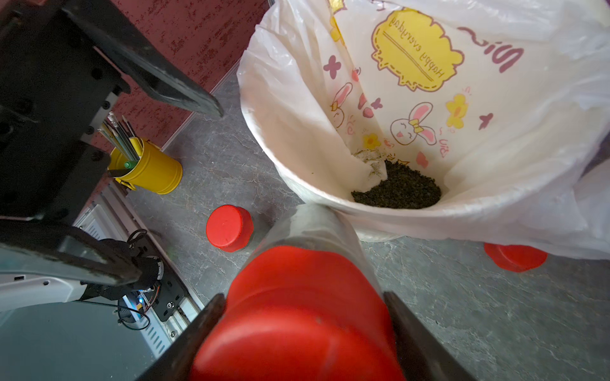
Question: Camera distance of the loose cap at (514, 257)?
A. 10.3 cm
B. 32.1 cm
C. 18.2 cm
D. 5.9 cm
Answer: B. 32.1 cm

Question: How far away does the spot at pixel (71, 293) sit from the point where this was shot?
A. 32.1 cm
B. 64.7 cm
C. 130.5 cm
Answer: A. 32.1 cm

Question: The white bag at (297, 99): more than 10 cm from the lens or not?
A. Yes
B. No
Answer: A. Yes

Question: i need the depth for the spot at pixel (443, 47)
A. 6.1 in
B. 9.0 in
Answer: B. 9.0 in

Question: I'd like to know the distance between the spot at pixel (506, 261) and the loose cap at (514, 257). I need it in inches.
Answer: 0.4 in

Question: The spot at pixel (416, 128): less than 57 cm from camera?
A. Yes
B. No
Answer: A. Yes

